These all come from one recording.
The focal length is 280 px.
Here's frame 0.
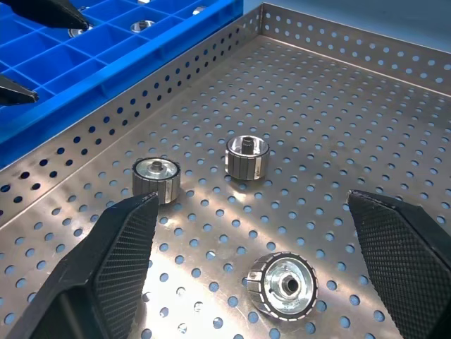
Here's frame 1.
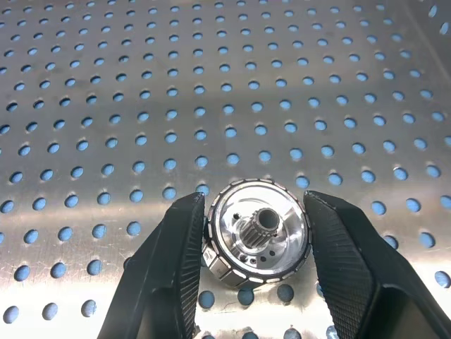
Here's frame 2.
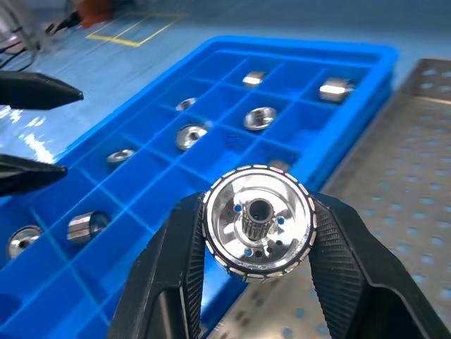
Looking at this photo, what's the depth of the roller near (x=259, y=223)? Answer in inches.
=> Approximately 3.1 inches.
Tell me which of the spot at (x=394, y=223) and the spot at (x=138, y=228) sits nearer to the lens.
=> The spot at (x=394, y=223).
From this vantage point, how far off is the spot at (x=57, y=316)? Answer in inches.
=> Approximately 8.6 inches.
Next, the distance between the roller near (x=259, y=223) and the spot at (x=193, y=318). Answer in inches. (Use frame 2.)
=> Approximately 1.2 inches.
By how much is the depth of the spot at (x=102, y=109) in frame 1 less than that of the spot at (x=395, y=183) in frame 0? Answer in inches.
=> 2.9 inches.
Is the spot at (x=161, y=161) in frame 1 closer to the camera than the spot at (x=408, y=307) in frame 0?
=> No.
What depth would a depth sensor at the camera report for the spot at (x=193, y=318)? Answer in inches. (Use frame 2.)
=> Approximately 2.6 inches.
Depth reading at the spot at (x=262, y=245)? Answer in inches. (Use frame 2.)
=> Approximately 3.3 inches.
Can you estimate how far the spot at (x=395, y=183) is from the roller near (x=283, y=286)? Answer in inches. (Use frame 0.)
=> Approximately 6.2 inches.
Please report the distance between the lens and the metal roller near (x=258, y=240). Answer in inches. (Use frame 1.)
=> Approximately 3.6 inches.
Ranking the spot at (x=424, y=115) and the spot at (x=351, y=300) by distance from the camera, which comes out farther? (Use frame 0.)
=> The spot at (x=424, y=115).
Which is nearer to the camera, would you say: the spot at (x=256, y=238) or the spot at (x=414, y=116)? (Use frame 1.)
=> The spot at (x=256, y=238).
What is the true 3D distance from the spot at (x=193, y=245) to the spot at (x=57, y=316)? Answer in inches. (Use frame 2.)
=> Approximately 8.6 inches.
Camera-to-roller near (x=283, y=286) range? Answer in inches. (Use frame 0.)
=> Approximately 6.3 inches.
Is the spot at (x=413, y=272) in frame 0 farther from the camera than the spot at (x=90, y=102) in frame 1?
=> No.
